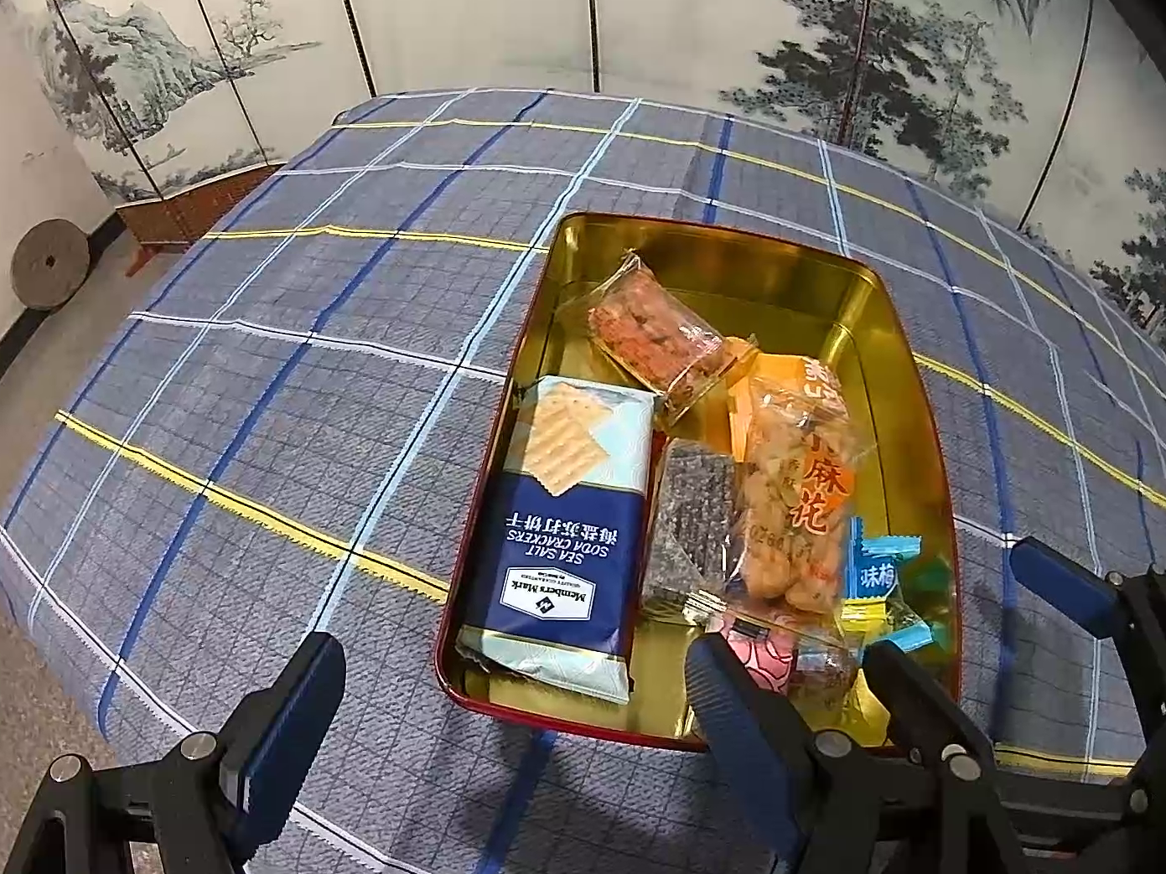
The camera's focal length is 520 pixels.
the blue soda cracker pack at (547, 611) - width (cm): 6
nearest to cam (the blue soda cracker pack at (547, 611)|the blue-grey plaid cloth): blue soda cracker pack
